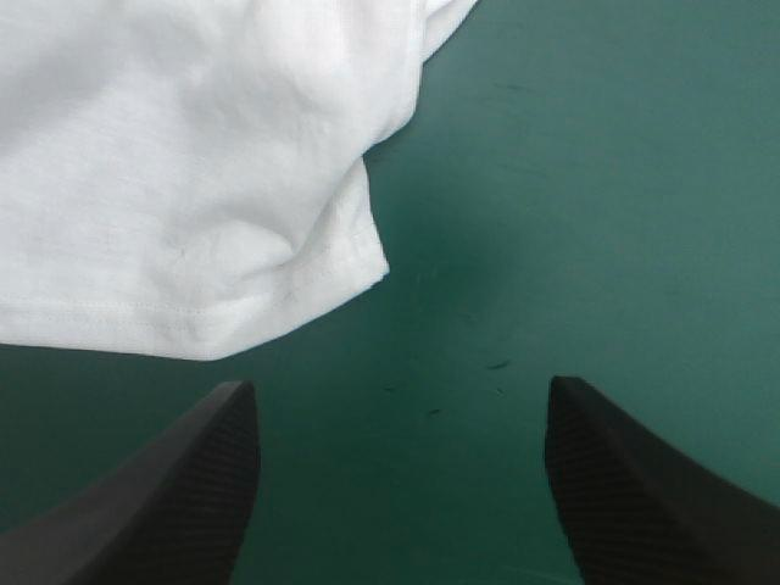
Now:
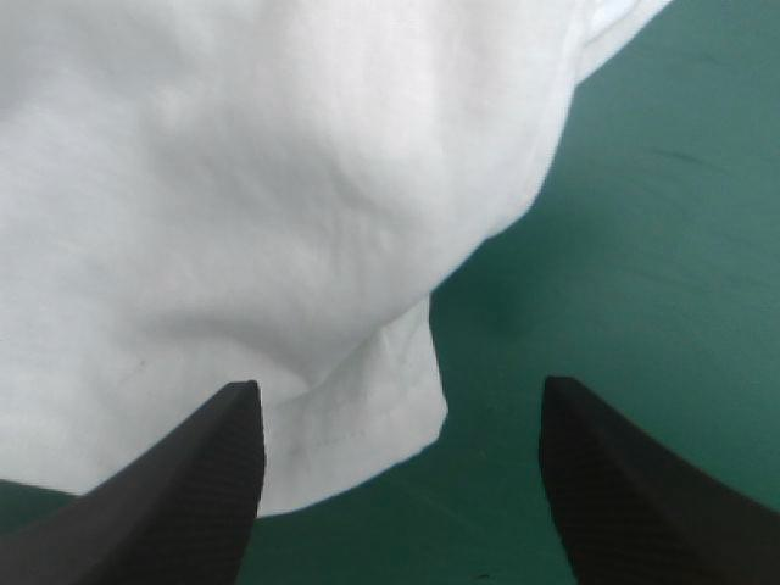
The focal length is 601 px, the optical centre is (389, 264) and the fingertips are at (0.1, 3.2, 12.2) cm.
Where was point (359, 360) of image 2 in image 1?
[323, 225]
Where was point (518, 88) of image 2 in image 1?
[388, 29]
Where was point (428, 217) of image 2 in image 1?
[348, 109]
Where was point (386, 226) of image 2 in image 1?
[326, 118]
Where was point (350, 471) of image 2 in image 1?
[323, 298]
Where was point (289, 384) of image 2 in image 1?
[280, 248]
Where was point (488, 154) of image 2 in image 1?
[378, 68]
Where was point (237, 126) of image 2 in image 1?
[236, 74]
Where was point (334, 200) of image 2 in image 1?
[295, 108]
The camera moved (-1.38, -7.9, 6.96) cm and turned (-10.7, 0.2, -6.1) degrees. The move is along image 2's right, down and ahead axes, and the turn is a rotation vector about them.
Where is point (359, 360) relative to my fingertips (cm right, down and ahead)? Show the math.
In image 1: (323, 225)
Lens distortion: small
Without the rotation = (323, 225) rotated by (10.7, -0.2, 6.1) degrees = (330, 102)
Disparity in y = 102 - 360 = -258 px
Pixels from centre = 102 - 264 = -162 px
Depth = (focal length * move down - pixels from centre * move ahead) / disparity = (601 * (-7.9) - (-162) * 6.96) / (-258) = (-4747.9 - (-1127.52)) / (-258) = -3620.38 / (-258) = 14.0 cm
Right of the camera = (x - centre x) * depth / focal length = (359 - 389) * 14.0 / 601 = -0.7 cm
Down from the camera = (y - centre y) * depth / focal length = (360 - 264) * 14.0 / 601 = 2.2 cm
From the fingertips = (right, down, depth) - fingertips = (-0.7, 2.2, 14.0) - (0.1, 3.2, 12.2) = (-0.8, -1.0, 1.8) cm
Would closing now pinch that exact spot? no
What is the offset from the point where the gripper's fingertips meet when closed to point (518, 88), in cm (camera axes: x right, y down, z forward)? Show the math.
In image 1: (388, 29)
Lens distortion: small
Without the rotation = (388, 29) rotated by (10.7, -0.2, 6.1) degrees = (420, -111)
Disparity in y = -111 - 88 = -199 px
Pixels from centre = -111 - 264 = -375 px
Depth = (focal length * move down - pixels from centre * move ahead) / disparity = (601 * (-7.9) - (-375) * 6.96) / (-199) = (-4747.9 - (-2610)) / (-199) = -2137.9 / (-199) = 10.7 cm
Right of the camera = (x - centre x) * depth / focal length = (518 - 389) * 10.7 / 601 = 2.3 cm
Down from the camera = (y - centre y) * depth / focal length = (88 - 264) * 10.7 / 601 = -3.1 cm
From the fingertips = (right, down, depth) - fingertips = (2.3, -3.1, 10.7) - (0.1, 3.2, 12.2) = (2.2, -6.3, -1.5) cm
Would closing now pinch that exact spot? no
